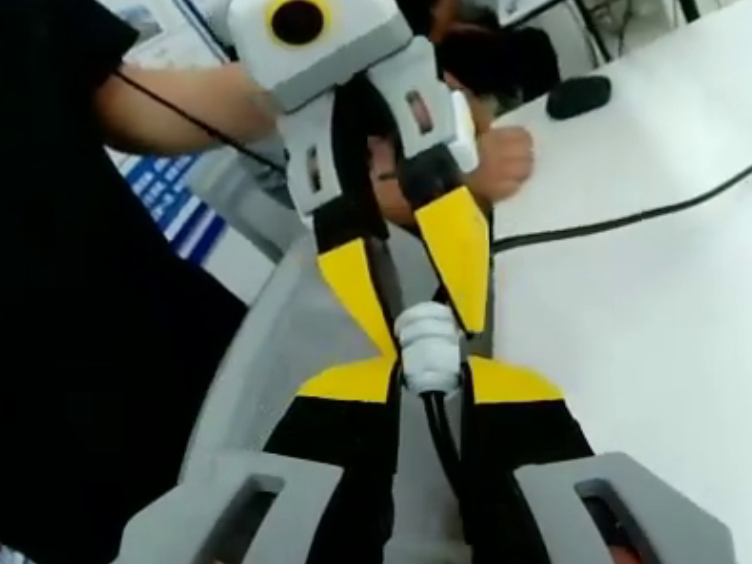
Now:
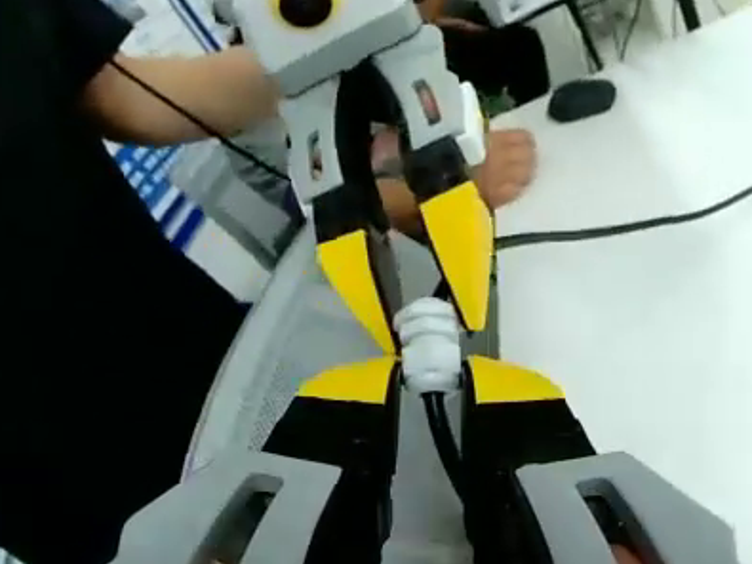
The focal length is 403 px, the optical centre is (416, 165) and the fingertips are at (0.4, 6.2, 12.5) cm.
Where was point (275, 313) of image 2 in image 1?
[274, 314]
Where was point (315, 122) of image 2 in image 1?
[312, 136]
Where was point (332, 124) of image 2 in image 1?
[328, 137]
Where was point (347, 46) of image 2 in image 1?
[340, 61]
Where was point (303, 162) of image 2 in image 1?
[302, 175]
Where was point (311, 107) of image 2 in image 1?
[307, 122]
